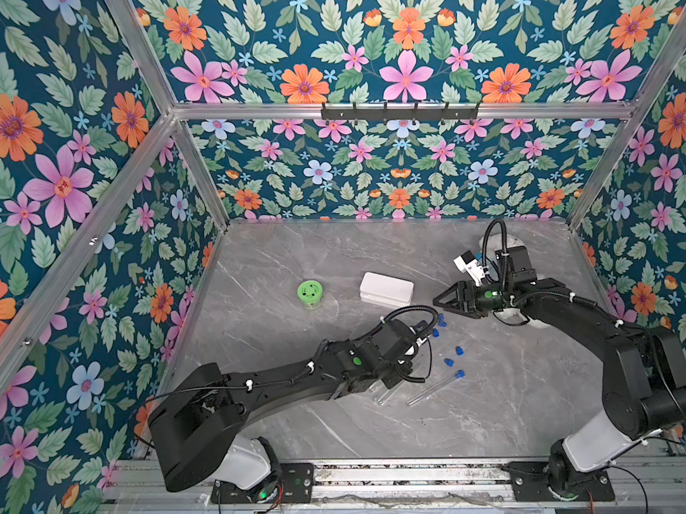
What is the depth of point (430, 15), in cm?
78.8
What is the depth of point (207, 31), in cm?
81.3
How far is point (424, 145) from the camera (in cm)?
105.1
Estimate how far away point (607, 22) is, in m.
0.804
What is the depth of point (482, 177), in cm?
113.9
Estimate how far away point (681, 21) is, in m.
0.790
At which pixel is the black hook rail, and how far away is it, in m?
(446, 112), 0.934 m
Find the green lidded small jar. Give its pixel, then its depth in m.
(309, 292), 0.993 m
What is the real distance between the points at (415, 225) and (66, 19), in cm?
94.4
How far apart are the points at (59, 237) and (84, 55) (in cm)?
35.3
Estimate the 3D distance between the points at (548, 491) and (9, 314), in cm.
99.9
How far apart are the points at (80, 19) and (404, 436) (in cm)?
105.2
